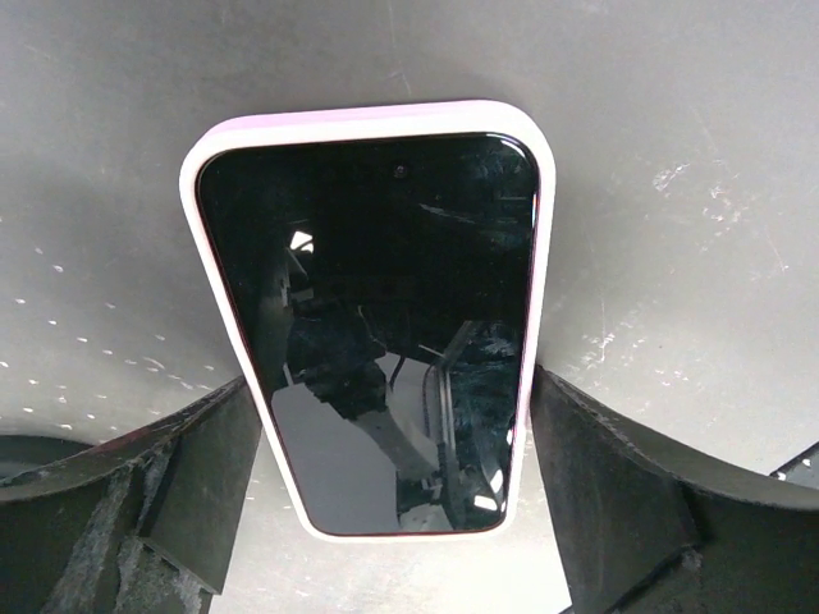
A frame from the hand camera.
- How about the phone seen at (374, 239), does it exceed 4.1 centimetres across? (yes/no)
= Yes.
